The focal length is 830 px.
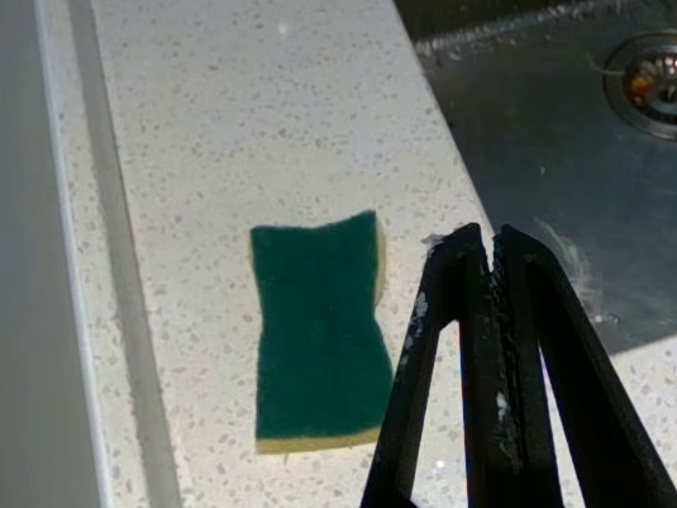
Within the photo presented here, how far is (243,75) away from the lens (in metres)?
0.42

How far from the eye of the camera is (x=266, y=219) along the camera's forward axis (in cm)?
37.9

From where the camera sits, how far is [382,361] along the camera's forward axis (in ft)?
1.06

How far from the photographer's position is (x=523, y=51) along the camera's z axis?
71.8cm

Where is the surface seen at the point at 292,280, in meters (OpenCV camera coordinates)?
(-0.018, 0.012, 0.357)

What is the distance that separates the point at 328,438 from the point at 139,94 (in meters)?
0.21

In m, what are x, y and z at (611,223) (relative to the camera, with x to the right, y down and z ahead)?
(0.212, -0.024, 0.619)

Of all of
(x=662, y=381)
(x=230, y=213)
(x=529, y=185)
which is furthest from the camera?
(x=529, y=185)

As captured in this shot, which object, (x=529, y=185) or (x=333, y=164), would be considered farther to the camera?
(x=529, y=185)

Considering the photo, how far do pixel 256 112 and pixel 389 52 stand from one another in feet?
0.24

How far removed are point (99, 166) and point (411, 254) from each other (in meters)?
0.14

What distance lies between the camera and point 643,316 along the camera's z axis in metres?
0.57

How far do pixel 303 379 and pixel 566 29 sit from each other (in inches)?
20.24

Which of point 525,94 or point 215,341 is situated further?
point 525,94

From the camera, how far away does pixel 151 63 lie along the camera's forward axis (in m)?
0.43

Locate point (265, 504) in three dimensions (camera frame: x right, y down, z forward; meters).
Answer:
(-0.027, 0.096, 0.313)

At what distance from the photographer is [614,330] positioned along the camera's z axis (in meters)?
0.57

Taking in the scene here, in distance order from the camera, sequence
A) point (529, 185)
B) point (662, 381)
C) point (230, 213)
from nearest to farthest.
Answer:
point (662, 381) → point (230, 213) → point (529, 185)

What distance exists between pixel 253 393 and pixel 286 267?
0.188 ft

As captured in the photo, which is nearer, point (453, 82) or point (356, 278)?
point (356, 278)

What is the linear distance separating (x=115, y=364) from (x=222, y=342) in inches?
2.27

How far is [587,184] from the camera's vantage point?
640 millimetres

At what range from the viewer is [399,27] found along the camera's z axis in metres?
0.43
